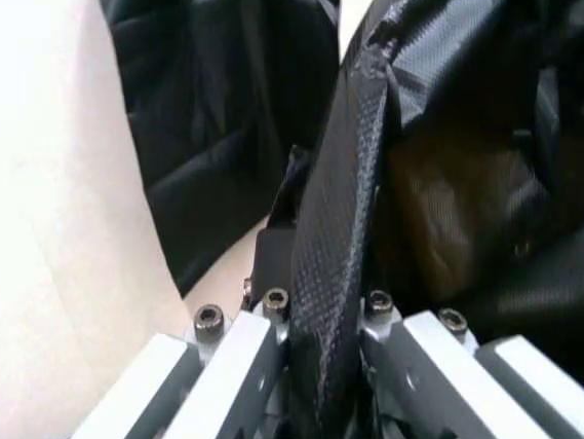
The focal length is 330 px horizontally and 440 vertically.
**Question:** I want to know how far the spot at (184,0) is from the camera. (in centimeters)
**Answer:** 33.4 centimeters

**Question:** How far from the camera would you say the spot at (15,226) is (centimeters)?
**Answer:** 35.4 centimeters

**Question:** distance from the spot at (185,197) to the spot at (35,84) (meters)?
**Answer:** 0.170 meters

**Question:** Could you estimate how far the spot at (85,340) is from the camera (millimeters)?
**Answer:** 431 millimeters

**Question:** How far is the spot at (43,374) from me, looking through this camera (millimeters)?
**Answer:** 418 millimeters

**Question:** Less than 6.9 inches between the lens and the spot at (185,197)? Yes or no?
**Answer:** no

